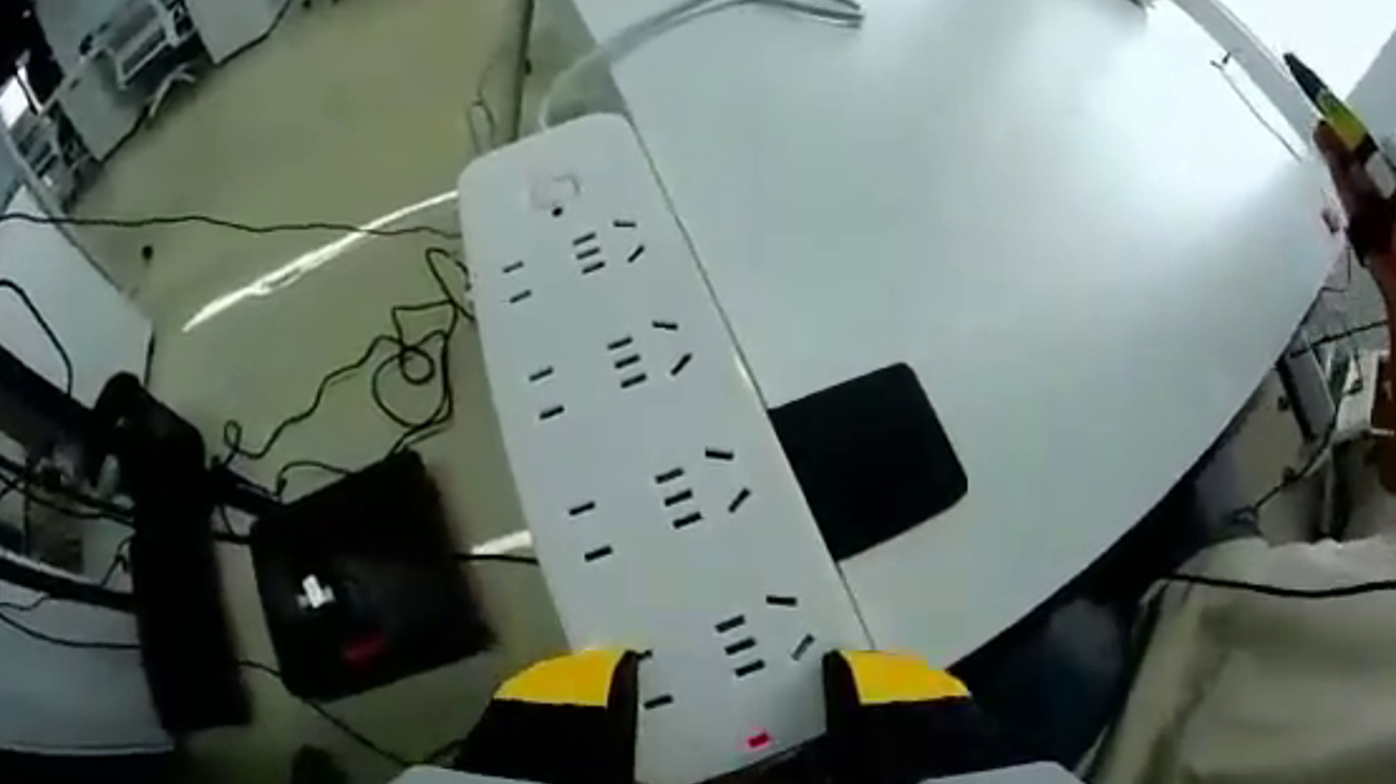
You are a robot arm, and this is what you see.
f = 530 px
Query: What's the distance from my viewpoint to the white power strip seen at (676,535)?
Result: Estimated at 5.2 inches.
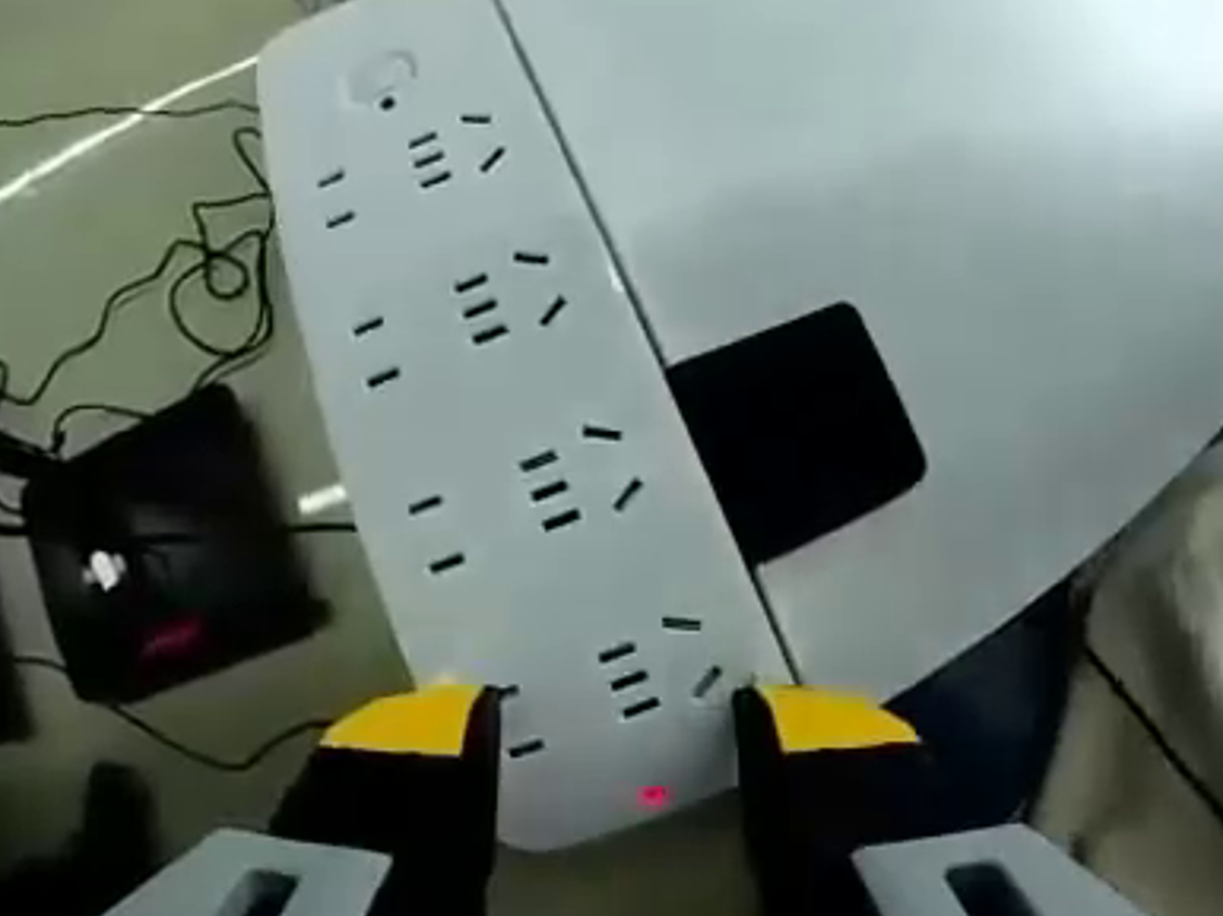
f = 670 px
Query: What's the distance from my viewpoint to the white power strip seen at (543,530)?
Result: Estimated at 5.1 inches.
